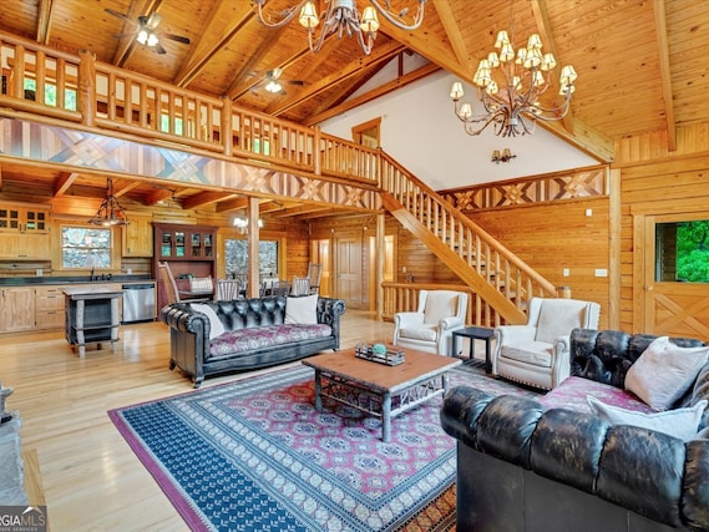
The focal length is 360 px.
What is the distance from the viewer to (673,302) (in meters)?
5.05

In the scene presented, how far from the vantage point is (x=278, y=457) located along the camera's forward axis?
249cm

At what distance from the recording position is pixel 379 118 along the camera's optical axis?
9201mm

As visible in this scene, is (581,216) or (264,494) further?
(581,216)

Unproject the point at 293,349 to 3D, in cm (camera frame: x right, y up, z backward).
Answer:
(-77, -106, -464)

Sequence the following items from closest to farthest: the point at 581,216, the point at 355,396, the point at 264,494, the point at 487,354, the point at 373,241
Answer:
the point at 264,494 → the point at 355,396 → the point at 487,354 → the point at 581,216 → the point at 373,241

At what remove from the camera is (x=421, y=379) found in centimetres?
289

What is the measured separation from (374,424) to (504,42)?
3496mm

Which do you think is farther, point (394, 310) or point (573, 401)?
point (394, 310)

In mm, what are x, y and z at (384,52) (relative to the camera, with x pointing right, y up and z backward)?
(643, 4503, -7649)

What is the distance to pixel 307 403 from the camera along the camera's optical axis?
3404 mm

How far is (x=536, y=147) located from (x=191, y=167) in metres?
5.66

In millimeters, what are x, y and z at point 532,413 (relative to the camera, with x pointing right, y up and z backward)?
(683, -562, -1366)

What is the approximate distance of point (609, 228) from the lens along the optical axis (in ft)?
18.2

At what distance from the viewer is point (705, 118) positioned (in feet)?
15.4

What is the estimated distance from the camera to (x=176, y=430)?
2.92 meters

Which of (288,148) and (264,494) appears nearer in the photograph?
(264,494)

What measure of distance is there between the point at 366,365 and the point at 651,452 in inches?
89.4

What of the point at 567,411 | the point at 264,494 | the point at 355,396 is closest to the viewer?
the point at 567,411

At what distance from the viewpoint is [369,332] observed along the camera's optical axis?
665 centimetres

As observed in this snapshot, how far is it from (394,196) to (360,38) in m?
4.95

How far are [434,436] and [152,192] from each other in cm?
767

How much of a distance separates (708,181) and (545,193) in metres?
2.09
